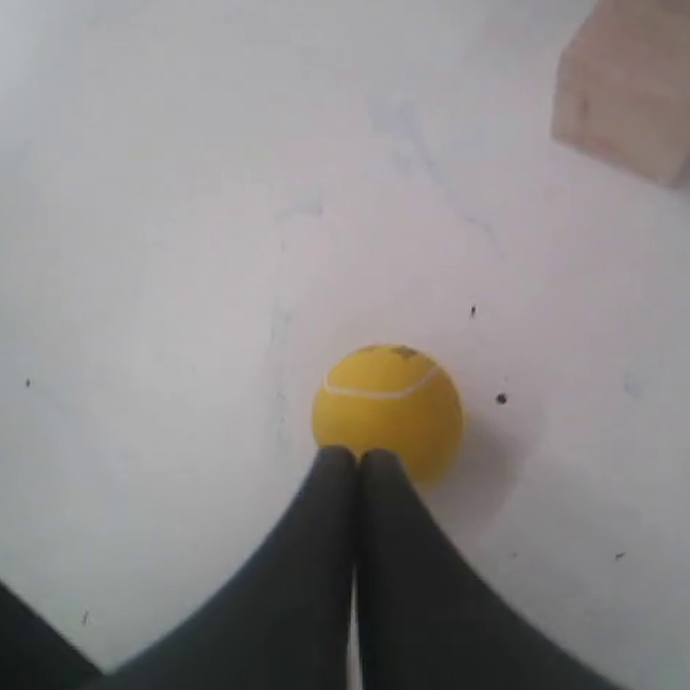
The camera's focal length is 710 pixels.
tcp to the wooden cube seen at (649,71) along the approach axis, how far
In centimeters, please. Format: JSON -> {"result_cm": 18.4}
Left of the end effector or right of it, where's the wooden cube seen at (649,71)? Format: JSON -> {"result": "right"}
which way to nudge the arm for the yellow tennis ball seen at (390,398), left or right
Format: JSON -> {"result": "right"}
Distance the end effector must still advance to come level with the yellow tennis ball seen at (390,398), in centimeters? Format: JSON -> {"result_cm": 12.2}
